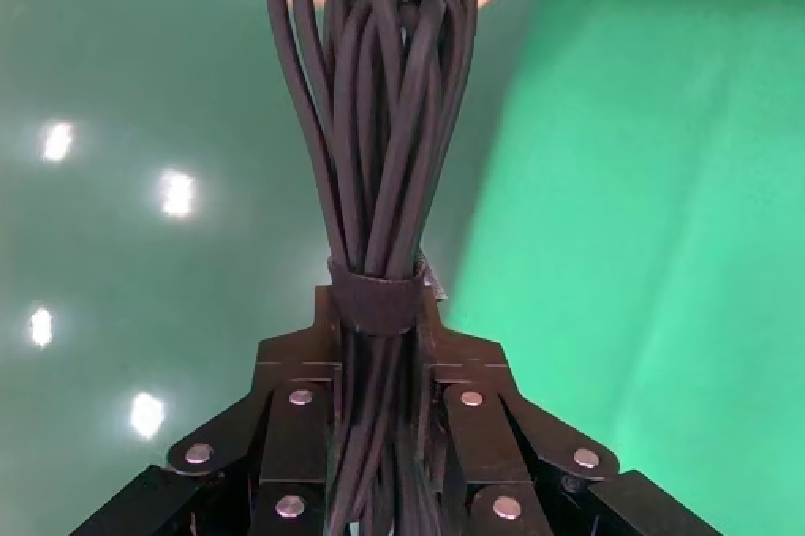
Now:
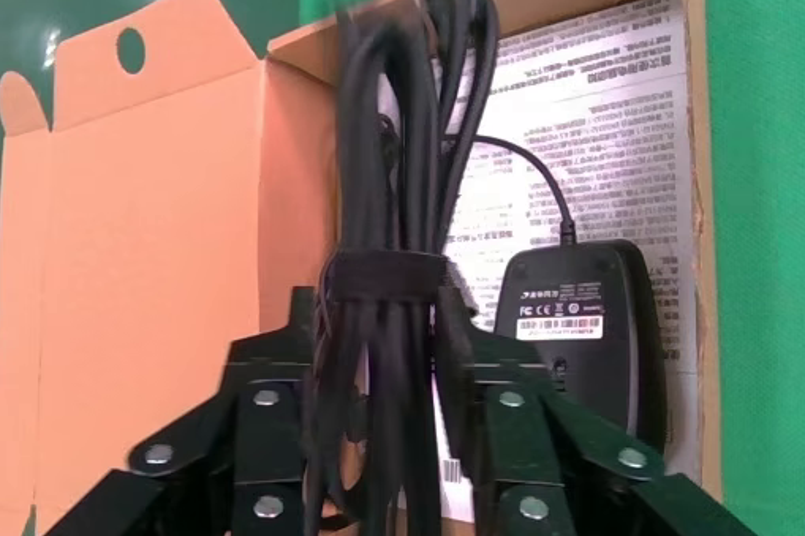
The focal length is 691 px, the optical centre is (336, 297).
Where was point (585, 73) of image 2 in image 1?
out of view
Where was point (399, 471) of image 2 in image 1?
moved
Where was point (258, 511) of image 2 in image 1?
on the gripper
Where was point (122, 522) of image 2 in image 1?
on the gripper
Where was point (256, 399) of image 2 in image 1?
on the gripper
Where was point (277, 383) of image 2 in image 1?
on the gripper
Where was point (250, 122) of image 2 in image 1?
out of view
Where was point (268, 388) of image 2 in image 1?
on the gripper
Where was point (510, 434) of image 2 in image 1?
on the gripper
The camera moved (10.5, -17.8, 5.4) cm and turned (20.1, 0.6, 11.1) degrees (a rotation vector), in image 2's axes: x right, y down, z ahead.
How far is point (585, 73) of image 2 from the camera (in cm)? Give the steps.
In image 1: out of view, so can't triangulate
Depth ≈ 25.3 cm
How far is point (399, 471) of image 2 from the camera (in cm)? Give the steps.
In image 1: it moved, so can't triangulate
Depth ≈ 15.3 cm
